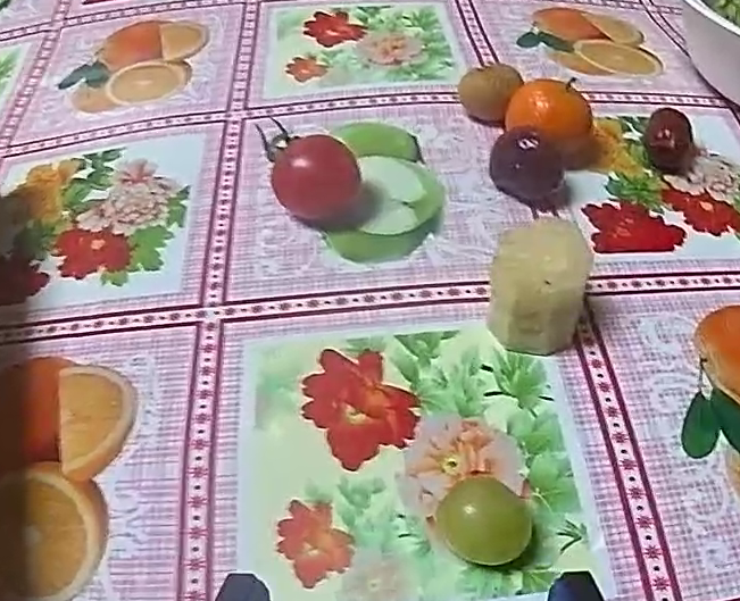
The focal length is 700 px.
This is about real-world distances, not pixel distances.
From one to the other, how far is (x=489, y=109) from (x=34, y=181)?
204 millimetres

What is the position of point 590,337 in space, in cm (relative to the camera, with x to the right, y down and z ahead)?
(7.1, 1.1, 22.0)

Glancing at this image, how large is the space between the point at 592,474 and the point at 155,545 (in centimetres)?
12.3

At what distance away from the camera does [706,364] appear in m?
0.211

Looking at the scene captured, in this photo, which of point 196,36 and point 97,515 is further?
point 196,36

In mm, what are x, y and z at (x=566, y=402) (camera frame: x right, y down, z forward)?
(59, 30, 203)

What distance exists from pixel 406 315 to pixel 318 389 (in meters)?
0.040

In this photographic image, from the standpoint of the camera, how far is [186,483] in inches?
7.44

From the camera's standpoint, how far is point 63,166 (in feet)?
0.979

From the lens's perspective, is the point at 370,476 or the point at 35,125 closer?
the point at 370,476

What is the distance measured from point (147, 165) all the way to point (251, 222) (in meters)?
0.066

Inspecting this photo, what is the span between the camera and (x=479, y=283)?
0.779 feet

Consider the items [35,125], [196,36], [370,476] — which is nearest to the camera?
[370,476]

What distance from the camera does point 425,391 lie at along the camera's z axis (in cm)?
20.8

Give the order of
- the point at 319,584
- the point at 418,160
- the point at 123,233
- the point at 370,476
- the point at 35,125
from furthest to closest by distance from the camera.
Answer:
the point at 35,125, the point at 418,160, the point at 123,233, the point at 370,476, the point at 319,584

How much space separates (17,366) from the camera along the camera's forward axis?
0.221 m

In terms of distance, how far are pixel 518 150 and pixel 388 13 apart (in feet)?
0.555

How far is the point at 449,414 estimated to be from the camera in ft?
0.662

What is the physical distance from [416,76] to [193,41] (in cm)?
12.9

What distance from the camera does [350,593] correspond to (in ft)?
0.542

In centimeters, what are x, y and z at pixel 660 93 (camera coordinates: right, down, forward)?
(14.3, -10.8, 32.1)

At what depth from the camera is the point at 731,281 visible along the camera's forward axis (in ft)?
0.776

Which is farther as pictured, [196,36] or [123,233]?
[196,36]
